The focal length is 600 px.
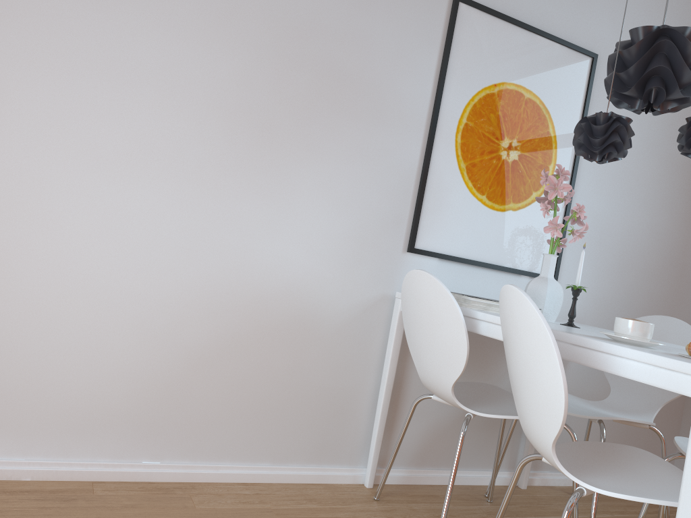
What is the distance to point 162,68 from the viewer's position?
77.4 inches

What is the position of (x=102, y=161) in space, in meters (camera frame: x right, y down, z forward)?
(-0.72, -0.29, 1.91)

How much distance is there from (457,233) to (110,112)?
1.41 metres

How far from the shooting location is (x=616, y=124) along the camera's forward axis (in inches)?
70.8

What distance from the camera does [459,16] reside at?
2.41 metres

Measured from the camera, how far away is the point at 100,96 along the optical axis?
74.6 inches

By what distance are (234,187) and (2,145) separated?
721mm

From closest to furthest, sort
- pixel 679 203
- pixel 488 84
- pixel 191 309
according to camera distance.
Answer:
1. pixel 191 309
2. pixel 488 84
3. pixel 679 203

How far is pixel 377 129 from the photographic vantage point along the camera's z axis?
2.30m

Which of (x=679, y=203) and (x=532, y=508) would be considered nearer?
(x=532, y=508)

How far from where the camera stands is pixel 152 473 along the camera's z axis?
2.02 metres

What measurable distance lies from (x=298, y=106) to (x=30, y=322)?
1.15m

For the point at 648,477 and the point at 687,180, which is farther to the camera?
the point at 687,180

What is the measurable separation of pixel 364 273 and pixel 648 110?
113cm

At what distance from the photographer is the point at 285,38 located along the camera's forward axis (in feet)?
6.99

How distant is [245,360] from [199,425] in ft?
0.89

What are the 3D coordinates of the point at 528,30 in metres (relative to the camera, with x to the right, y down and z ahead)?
(0.86, -0.95, 2.56)

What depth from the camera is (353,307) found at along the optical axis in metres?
2.31

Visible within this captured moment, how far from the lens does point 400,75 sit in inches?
91.7

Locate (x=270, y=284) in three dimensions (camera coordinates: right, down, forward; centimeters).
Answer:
(-21, 12, 217)

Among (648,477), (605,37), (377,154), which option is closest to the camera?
(648,477)

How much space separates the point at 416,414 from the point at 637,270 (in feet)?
4.52

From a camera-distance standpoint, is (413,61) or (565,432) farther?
(565,432)
